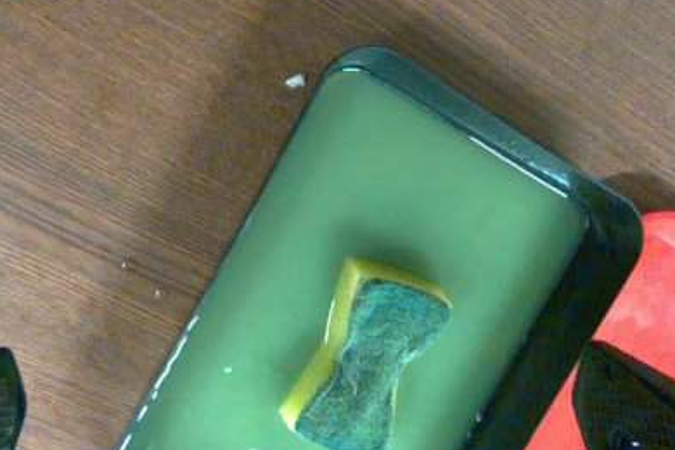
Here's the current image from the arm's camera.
How far is the sponge near [392, 308] displaced sideways from the gripper fingers? Give it in inches. Just the number. Positive means left.
-1.8
Estimate how far from the lens the sponge near [392, 308] is. Give it in inches. Just the number.
11.0
